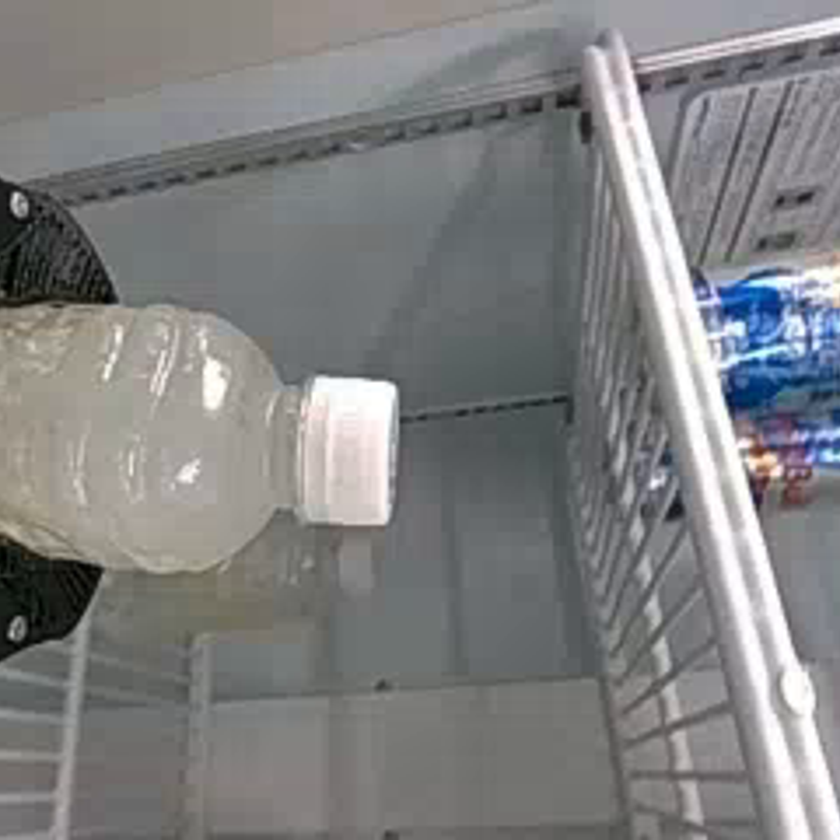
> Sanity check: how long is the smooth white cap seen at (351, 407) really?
~2.9 centimetres
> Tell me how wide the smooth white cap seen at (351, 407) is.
~1.9 centimetres
